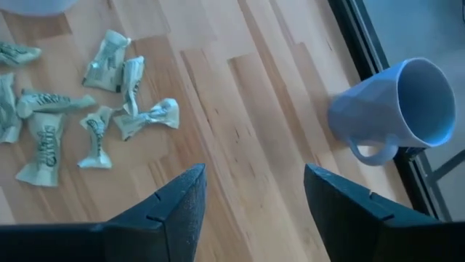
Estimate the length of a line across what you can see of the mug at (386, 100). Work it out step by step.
Physical size ≈ 8.0 cm
Edge pixels: (374, 74), (410, 147)
Apparent size = √((410 - 374)² + (147 - 74)²) = 81 px
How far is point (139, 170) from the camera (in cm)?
22.0
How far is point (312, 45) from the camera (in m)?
0.311
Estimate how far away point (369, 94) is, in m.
0.240
